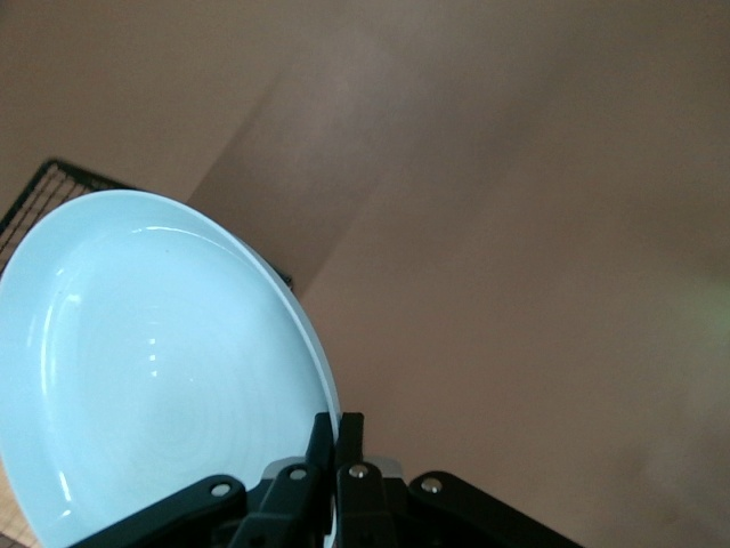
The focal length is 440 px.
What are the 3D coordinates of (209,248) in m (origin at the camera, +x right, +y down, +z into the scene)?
(-0.059, -0.010, 0.165)

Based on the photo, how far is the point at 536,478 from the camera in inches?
22.47

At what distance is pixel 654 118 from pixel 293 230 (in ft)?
1.56

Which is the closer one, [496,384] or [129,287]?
[129,287]

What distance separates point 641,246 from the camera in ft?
1.85

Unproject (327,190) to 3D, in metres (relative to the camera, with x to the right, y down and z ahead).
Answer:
(-0.048, -0.102, 0.526)

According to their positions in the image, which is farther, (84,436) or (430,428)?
(430,428)

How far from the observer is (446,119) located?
1.748 feet

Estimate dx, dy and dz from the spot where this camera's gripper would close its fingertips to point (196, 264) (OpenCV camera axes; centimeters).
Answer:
(-5.5, -6.4, 0.5)

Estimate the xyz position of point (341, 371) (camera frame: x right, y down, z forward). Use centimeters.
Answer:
(-3.2, 11.7, 54.1)

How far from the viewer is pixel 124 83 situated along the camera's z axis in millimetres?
499

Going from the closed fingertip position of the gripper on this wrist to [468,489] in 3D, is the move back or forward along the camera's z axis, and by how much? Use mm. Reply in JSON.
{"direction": "back", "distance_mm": 55}

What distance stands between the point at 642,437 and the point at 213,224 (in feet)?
2.11

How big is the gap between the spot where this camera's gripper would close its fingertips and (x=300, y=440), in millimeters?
15

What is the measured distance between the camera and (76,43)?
49.3 centimetres

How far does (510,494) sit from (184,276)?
55.1 centimetres

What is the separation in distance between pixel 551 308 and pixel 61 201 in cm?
52.3

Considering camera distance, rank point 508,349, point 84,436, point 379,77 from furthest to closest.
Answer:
point 508,349 > point 379,77 > point 84,436

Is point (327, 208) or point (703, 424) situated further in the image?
point (703, 424)

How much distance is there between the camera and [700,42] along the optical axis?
0.55 metres

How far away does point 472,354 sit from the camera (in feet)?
1.81

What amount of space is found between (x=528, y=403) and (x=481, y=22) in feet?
1.56

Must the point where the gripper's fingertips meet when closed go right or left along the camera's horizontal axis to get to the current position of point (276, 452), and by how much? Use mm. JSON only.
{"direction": "left", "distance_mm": 24}

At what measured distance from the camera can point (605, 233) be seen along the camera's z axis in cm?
55.9

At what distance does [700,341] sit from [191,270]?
25.97 inches

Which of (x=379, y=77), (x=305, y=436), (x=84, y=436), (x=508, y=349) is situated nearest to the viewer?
(x=305, y=436)

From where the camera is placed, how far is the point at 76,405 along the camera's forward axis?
0.20 metres
